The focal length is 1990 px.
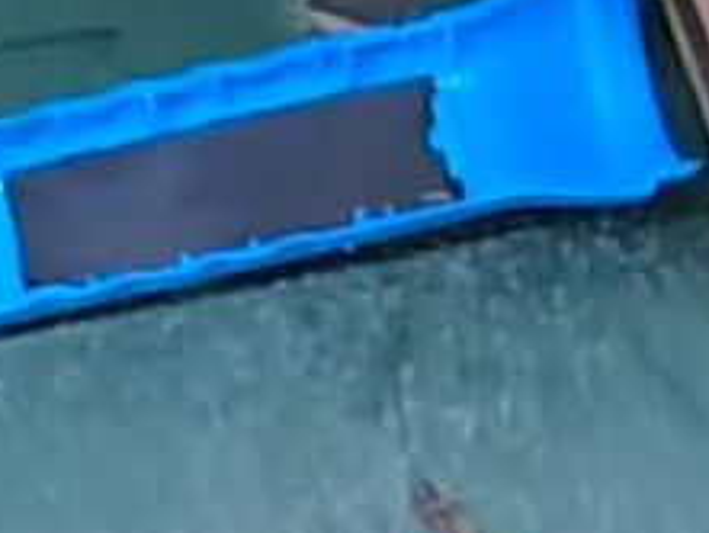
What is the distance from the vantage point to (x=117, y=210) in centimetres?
41.2

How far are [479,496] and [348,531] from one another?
0.089 ft

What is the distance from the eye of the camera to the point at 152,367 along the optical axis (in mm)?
404

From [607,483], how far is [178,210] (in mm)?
104

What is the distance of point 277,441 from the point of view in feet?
1.31

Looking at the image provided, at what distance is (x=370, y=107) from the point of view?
0.41m

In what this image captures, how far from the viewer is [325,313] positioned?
40.9cm

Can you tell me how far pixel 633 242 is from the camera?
1.368 ft

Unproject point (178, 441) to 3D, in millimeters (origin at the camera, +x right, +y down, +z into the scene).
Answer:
(-36, 35, 399)

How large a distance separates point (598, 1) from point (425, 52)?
0.123ft

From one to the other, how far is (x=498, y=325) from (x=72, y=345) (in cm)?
8.7

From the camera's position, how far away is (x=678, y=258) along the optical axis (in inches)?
16.38

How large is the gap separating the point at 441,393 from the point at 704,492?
56 millimetres

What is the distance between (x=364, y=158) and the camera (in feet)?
1.36

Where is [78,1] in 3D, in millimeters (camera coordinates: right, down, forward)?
(-60, -58, 431)

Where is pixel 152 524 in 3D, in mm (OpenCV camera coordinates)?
(-40, 51, 393)

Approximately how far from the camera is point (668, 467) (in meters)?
0.40

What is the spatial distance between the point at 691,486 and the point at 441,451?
50mm
